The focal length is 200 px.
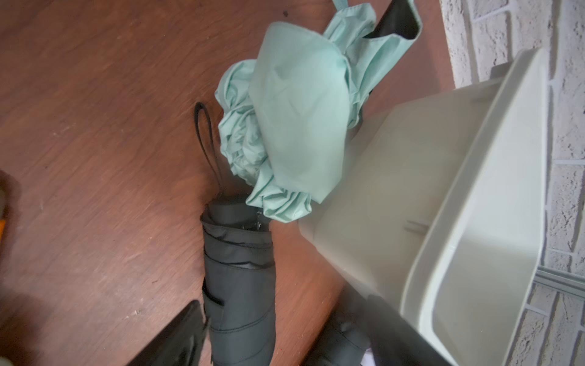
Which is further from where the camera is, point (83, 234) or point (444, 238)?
point (83, 234)

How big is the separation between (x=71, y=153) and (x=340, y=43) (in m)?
0.211

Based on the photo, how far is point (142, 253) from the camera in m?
0.159

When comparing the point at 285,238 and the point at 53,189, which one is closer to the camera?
the point at 53,189

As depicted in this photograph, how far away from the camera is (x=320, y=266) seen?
26.1 cm

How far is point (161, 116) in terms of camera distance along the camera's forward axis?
0.153 meters

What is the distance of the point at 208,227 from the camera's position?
0.506ft

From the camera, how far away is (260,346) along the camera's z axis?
18.1cm

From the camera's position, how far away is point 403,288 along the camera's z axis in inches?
3.91

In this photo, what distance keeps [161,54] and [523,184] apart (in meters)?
0.370

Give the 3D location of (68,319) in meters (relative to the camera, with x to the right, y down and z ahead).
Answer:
(-0.152, 0.084, 0.141)

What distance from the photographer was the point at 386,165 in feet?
0.569

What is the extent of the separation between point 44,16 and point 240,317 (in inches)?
8.67

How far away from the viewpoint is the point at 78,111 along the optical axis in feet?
0.428

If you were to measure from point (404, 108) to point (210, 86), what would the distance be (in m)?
0.189

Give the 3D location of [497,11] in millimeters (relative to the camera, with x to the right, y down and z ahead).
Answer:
(327, -259, 321)

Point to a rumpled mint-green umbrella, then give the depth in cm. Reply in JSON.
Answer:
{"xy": [291, 127], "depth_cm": 12.1}

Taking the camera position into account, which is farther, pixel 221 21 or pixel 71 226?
pixel 221 21
